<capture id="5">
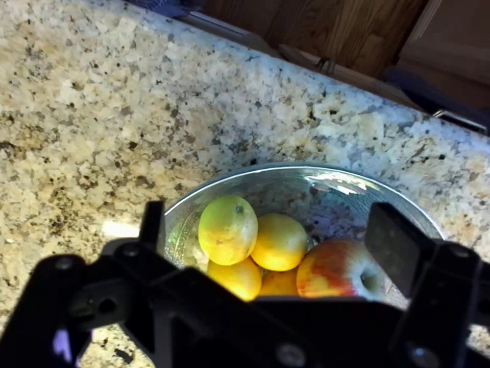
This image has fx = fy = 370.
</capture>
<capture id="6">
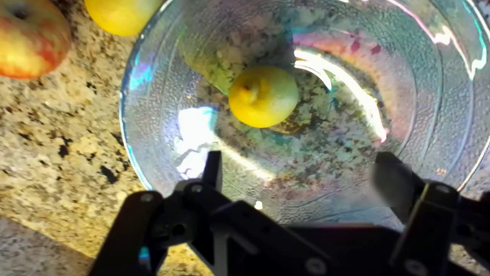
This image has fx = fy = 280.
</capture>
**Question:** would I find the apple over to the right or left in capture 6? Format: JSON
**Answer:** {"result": "left"}

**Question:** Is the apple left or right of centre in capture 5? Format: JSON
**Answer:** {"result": "right"}

